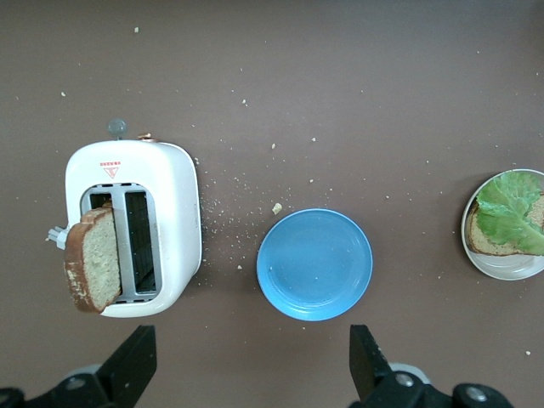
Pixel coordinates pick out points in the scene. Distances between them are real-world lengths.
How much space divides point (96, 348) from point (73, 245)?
0.36 m

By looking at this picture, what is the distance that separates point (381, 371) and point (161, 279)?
1.132ft

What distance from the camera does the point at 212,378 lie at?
1.983 ft

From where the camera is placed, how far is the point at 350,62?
1.767ft

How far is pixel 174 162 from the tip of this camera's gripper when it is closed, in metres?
0.32

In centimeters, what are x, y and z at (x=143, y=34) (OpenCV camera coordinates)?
(-20.8, -27.3, 51.5)

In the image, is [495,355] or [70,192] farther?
[495,355]

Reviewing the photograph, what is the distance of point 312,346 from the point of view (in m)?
0.60

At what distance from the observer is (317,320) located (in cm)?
57.3

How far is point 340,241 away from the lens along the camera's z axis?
0.57 m

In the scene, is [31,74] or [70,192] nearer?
[70,192]

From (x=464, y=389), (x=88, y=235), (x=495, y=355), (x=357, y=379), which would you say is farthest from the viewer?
(x=495, y=355)

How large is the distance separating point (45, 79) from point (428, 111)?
628 millimetres

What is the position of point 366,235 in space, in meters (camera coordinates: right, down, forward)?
(0.163, 0.048, 0.582)

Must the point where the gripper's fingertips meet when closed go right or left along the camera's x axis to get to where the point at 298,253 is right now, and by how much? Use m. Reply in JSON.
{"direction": "right", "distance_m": 0.052}

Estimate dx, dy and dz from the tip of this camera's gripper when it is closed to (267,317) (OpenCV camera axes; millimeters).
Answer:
(-3, 136, 429)

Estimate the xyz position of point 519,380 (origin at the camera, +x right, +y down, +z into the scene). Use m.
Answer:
(0.477, 0.336, 0.637)

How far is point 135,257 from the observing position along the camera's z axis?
41.6 cm

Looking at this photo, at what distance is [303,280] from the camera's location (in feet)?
1.91

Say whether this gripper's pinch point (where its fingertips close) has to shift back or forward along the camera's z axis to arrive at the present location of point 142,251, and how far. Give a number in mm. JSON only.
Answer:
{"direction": "forward", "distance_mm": 272}

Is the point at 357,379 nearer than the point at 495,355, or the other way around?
the point at 357,379

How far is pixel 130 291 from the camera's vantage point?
408 mm

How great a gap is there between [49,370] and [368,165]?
26.45 inches

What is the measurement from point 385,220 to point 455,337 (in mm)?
270

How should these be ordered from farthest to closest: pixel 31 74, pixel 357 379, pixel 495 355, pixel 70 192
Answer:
pixel 495 355 > pixel 31 74 > pixel 70 192 > pixel 357 379

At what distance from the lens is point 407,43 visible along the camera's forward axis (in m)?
0.54

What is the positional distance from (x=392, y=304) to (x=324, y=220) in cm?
20.9
